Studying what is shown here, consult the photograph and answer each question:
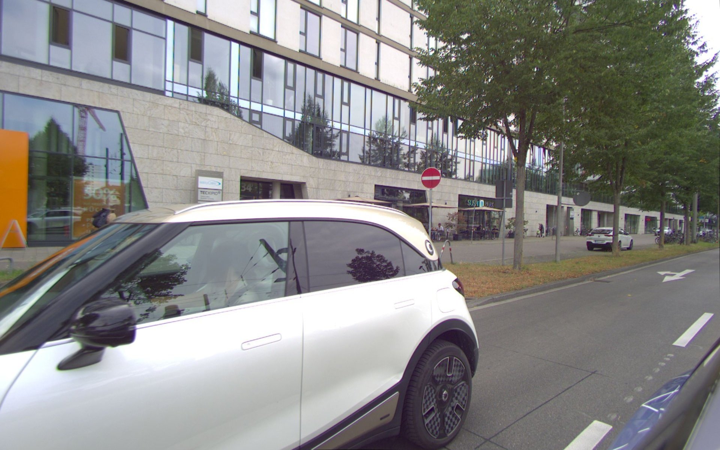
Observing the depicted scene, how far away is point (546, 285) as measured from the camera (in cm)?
906

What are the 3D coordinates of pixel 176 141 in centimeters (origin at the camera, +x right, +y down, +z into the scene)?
(-820, -350, 1705)

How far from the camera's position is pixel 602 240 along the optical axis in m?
24.3

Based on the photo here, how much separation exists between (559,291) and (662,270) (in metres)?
7.57

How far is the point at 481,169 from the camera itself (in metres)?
35.9

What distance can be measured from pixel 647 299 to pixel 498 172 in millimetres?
29986

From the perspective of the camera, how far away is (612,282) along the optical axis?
33.8 feet

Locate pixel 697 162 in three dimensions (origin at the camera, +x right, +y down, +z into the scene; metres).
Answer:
(19.60, -3.20, 21.33)

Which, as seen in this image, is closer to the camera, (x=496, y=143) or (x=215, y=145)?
(x=215, y=145)

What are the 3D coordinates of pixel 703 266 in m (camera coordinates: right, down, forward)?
(13.77, 1.74, 14.72)

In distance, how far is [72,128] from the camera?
14.6 m

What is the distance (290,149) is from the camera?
2085 centimetres

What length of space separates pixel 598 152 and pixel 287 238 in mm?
17720

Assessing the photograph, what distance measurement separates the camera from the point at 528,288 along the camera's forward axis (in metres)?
8.52

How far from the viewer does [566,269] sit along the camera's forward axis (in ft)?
37.8

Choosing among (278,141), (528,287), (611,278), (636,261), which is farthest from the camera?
(278,141)

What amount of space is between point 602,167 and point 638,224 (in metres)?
63.6

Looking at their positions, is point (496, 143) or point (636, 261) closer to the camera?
point (636, 261)

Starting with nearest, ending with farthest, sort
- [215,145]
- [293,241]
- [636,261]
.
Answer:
[293,241] → [636,261] → [215,145]

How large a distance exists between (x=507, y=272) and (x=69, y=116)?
663 inches

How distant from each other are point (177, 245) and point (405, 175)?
85.6 feet

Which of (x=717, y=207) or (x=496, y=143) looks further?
(x=717, y=207)

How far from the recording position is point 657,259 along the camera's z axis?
16.5 meters
